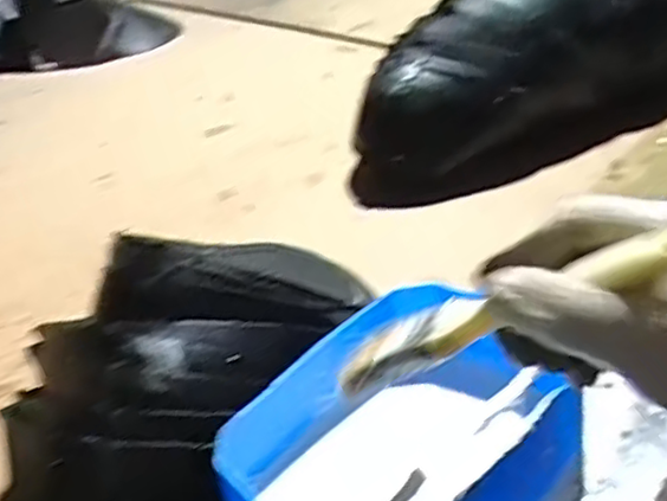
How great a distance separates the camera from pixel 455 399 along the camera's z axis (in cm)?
46.5

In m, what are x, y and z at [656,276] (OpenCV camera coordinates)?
(0.115, 0.009, 0.269)

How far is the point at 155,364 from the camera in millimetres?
447

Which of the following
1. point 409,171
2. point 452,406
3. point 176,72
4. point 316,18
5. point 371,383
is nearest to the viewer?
point 371,383

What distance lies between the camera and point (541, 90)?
2.624ft

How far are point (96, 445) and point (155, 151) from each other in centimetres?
57.0

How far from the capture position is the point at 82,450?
414 millimetres

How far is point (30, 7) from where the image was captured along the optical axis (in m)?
1.263

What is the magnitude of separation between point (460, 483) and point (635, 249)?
13.9 centimetres

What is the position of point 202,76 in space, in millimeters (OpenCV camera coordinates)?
(-177, -238, 1117)

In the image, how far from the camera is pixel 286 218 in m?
0.804

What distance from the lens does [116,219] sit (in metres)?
0.827

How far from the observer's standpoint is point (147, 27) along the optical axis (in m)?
1.290

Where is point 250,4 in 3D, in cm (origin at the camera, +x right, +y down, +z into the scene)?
(-15.4, -46.5, 154.0)

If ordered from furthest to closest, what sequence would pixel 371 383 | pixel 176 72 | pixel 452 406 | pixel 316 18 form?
pixel 316 18 > pixel 176 72 > pixel 452 406 > pixel 371 383

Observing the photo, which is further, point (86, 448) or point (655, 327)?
point (86, 448)

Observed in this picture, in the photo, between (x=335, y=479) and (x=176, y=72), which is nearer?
(x=335, y=479)

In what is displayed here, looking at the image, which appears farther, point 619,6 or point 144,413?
point 619,6

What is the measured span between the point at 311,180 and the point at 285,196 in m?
0.040

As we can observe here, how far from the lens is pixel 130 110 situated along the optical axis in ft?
3.365

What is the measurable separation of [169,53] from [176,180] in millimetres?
382

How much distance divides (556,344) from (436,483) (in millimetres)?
109

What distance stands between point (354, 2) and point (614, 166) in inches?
27.86
